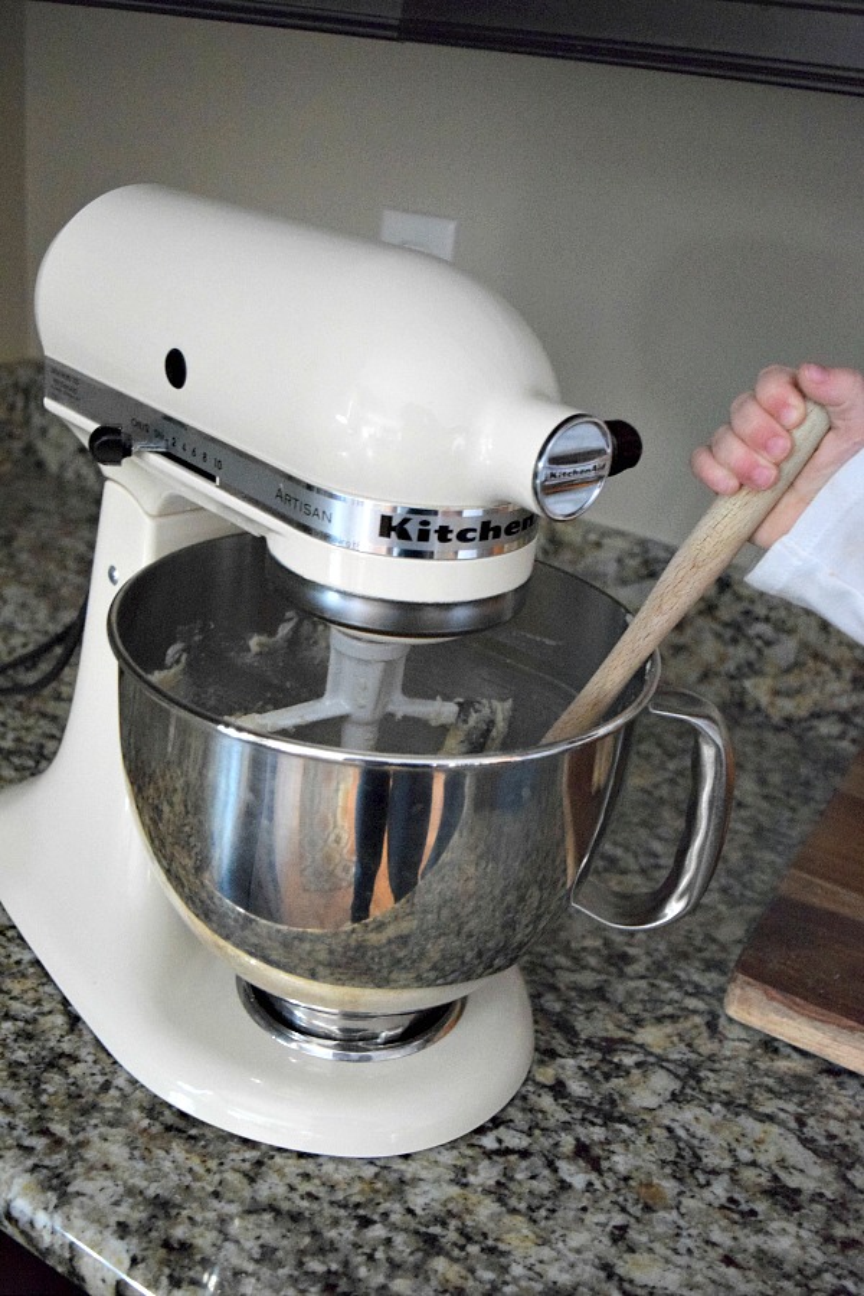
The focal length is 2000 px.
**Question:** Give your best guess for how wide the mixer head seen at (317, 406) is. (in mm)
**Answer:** Around 130 mm across.

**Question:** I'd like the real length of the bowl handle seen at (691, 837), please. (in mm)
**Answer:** Roughly 108 mm at its longest.

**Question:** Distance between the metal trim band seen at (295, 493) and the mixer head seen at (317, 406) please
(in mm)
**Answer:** It's about 43 mm.

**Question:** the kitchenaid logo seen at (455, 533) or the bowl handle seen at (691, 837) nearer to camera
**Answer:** Pretty sure it's the kitchenaid logo.

